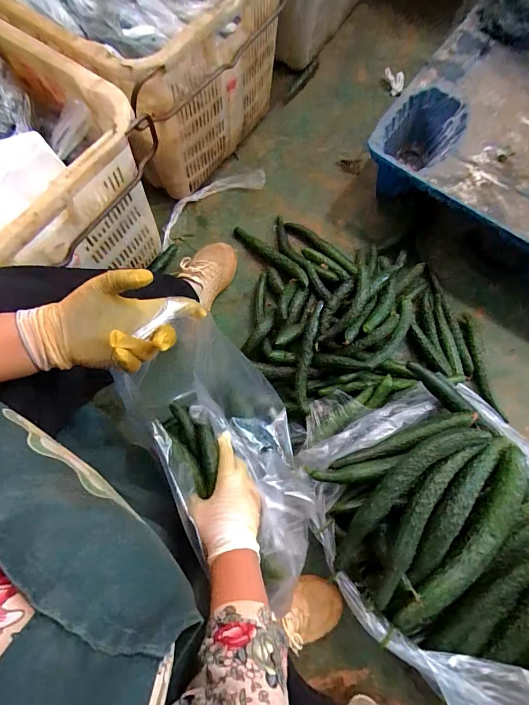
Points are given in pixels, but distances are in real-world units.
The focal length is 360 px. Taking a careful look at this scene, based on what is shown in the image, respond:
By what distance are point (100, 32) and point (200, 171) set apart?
328 millimetres

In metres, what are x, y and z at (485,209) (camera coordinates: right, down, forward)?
(0.445, -0.288, 0.723)

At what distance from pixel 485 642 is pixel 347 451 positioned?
1.161 feet

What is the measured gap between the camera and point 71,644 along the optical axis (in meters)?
0.145

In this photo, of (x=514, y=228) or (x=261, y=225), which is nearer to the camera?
(x=514, y=228)

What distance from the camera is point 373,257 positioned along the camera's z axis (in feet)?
2.736

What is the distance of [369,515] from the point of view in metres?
0.549

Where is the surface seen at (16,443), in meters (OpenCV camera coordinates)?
(-0.159, 0.058, 0.230)

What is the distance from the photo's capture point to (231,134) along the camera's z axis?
83.2cm

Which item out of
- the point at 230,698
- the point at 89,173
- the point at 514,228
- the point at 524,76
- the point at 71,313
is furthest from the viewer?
the point at 524,76

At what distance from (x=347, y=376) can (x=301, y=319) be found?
152 mm

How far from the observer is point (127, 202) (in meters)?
0.635

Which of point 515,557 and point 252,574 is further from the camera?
point 515,557

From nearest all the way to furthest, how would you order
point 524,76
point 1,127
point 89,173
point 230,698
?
1. point 230,698
2. point 89,173
3. point 1,127
4. point 524,76

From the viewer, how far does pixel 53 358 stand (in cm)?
37.2

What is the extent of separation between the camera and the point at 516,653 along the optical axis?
55.6cm

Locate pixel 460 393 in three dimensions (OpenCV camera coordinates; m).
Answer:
(0.346, 0.073, 0.633)

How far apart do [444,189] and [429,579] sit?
719 millimetres

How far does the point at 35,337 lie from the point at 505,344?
0.869m

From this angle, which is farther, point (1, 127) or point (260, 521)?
point (1, 127)

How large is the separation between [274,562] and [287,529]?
0.043 m

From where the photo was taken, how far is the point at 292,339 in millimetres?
708

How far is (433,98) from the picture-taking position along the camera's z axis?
2.634 ft
